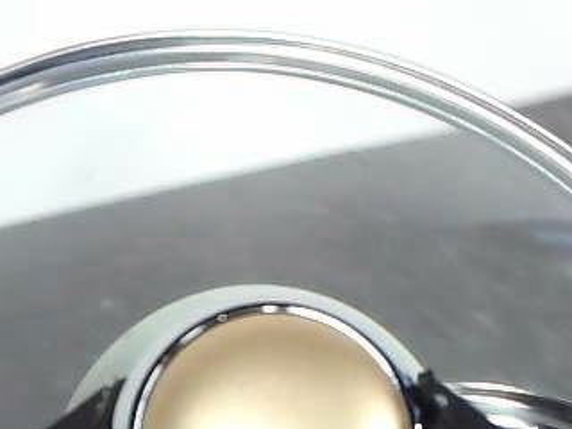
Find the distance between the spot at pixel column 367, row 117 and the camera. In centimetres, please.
about 86.7 cm
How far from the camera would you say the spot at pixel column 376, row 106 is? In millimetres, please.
about 863 mm
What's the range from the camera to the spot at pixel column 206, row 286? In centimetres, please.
about 70.8 cm
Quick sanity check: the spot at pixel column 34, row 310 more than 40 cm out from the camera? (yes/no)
yes
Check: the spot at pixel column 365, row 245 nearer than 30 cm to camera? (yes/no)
no
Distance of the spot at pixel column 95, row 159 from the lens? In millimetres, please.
about 781 mm
